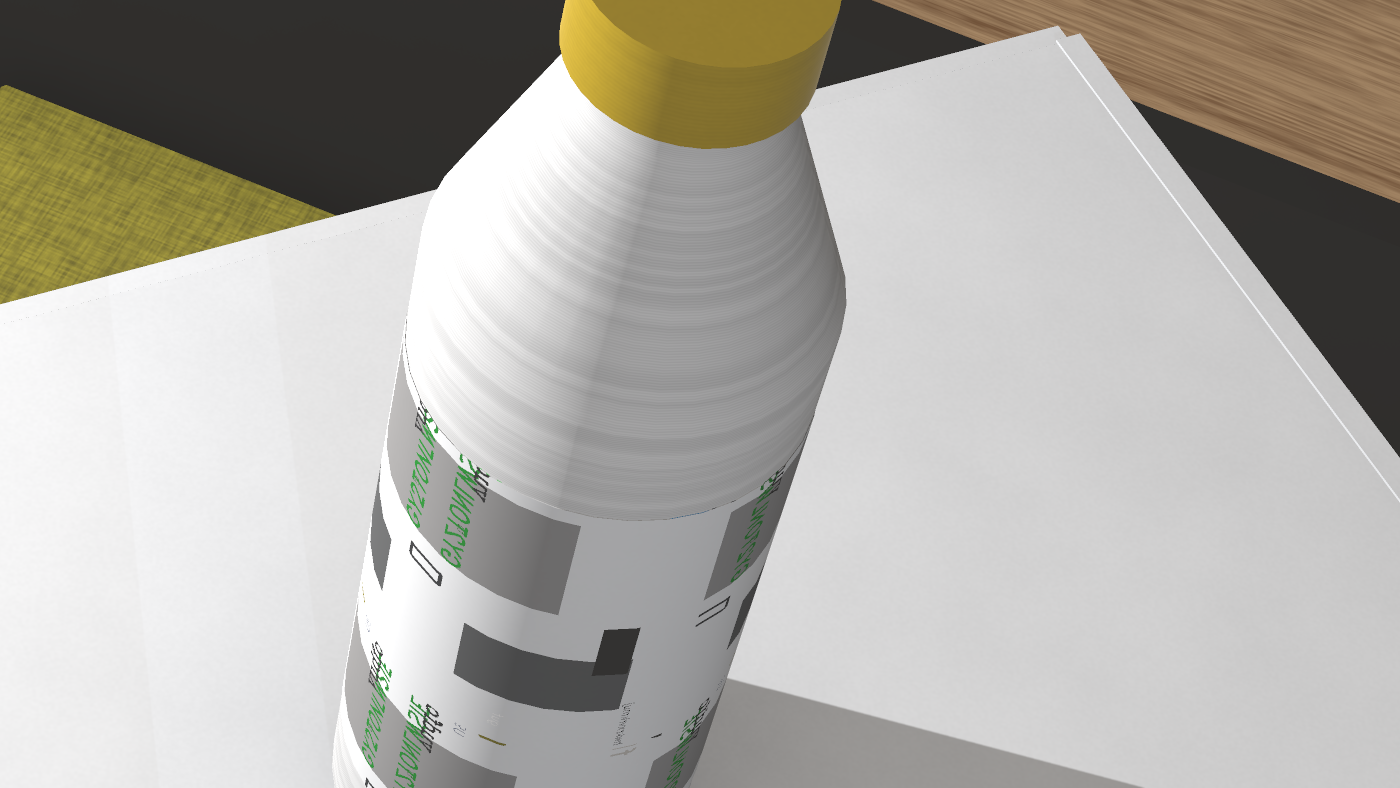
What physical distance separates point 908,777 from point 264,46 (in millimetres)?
757

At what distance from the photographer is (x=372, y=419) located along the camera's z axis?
528mm

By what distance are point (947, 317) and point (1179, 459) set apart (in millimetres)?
47

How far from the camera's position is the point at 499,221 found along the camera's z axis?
0.383 meters

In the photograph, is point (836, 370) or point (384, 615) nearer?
point (384, 615)

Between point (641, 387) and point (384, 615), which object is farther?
point (384, 615)

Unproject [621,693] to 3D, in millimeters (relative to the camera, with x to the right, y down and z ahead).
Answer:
(-10, 39, 430)

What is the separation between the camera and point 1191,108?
2593 mm

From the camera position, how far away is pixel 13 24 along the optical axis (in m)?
1.249

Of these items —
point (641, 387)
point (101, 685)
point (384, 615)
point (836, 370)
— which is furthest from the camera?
point (836, 370)

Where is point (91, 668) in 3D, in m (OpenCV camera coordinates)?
(-0.091, 0.041, 0.489)

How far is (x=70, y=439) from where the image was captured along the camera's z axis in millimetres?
515

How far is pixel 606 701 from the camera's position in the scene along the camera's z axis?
1.412 feet

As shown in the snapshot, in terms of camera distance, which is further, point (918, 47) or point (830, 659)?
point (918, 47)

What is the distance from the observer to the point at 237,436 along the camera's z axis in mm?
521

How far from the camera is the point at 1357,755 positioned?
521 mm

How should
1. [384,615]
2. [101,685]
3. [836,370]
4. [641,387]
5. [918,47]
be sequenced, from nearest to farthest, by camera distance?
1. [641,387]
2. [384,615]
3. [101,685]
4. [836,370]
5. [918,47]

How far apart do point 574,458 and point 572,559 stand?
0.064 ft

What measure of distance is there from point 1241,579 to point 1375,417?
0.631 metres

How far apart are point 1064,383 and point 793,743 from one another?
9.2 cm

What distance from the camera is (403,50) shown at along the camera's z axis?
3.895ft

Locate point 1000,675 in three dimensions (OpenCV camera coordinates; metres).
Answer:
(0.047, 0.044, 0.518)

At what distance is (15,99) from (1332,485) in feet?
2.683
